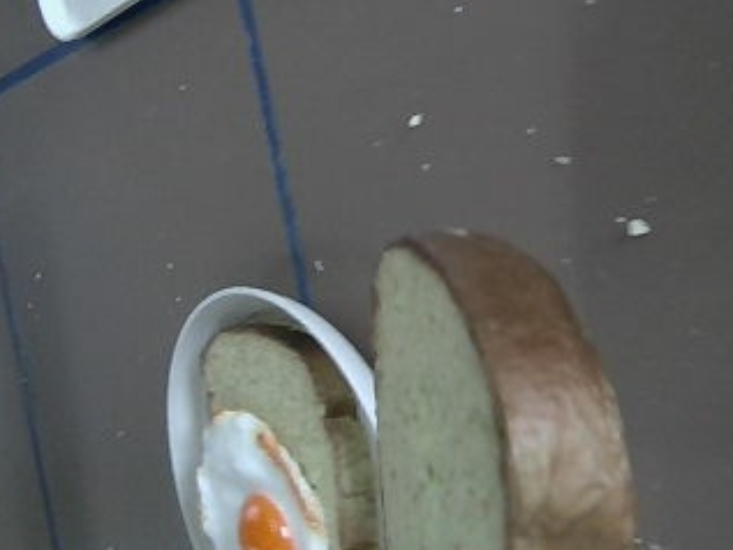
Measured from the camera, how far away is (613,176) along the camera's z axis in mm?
354

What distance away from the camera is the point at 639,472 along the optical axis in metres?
0.374

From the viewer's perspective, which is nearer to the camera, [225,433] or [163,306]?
[225,433]

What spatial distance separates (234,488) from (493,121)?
0.769ft

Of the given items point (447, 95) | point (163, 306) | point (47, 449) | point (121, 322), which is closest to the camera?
point (447, 95)

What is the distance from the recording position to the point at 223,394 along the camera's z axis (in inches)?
21.32

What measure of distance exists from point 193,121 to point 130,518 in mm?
292

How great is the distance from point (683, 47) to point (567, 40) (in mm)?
48

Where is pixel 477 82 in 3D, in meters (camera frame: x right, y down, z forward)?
(0.042, -0.072, 0.395)

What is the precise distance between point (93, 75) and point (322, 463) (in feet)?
0.984

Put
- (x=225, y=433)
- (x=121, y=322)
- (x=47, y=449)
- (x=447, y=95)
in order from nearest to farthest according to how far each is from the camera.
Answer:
(x=447, y=95), (x=225, y=433), (x=121, y=322), (x=47, y=449)

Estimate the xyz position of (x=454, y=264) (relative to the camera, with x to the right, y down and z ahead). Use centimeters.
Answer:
(1.4, -0.2, 17.1)

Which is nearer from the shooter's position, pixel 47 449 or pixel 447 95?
pixel 447 95

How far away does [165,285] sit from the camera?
62.9cm

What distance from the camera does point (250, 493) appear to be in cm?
52.0

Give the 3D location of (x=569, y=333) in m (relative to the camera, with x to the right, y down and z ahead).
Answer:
(0.030, 0.009, 0.158)

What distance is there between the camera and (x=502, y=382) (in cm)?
15.1

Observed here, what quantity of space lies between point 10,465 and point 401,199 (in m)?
0.567

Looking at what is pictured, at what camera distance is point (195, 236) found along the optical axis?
591 mm

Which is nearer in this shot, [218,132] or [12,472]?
[218,132]

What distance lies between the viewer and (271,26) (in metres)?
0.495

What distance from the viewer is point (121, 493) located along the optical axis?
0.730m

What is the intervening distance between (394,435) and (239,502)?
34.2 centimetres
